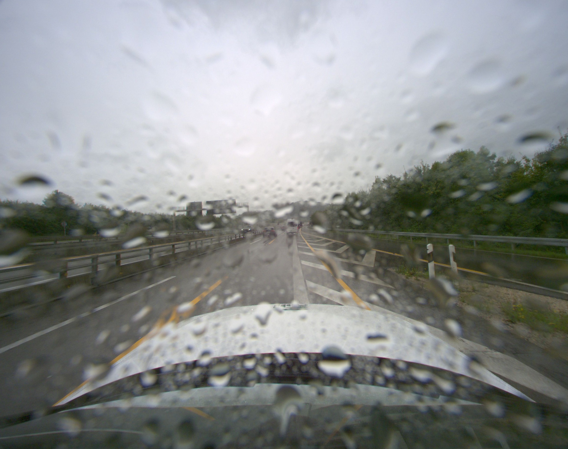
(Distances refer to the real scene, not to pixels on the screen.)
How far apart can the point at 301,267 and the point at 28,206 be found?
47519 mm

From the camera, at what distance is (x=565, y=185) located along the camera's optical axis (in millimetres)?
12616

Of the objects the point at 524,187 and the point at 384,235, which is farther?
the point at 384,235

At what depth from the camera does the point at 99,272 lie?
5.87 meters

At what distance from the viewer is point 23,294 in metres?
4.21

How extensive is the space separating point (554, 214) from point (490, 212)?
3.35 m

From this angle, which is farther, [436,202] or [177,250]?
[436,202]

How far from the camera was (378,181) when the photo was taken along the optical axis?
35.1 metres

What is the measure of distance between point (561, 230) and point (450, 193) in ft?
24.1

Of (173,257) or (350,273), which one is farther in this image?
(173,257)

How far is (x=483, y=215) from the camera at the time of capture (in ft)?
50.9

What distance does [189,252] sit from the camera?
10.7 metres

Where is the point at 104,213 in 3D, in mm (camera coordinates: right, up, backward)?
(-38491, 1959, -44526)

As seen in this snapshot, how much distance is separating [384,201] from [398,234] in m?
10.5

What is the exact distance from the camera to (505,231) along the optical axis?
14258 mm

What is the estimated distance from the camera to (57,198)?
35.7m

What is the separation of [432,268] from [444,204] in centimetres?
1675

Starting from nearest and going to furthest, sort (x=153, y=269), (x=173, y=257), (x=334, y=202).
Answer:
(x=153, y=269) < (x=173, y=257) < (x=334, y=202)

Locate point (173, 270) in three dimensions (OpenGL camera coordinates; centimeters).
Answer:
(-504, -204, -935)

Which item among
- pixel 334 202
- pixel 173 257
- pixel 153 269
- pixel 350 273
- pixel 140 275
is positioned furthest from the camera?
pixel 334 202

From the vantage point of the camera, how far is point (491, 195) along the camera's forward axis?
60.8 ft

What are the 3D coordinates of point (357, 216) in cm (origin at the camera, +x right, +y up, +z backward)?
(1259, 122, -3825)

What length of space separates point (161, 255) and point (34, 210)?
4170 centimetres
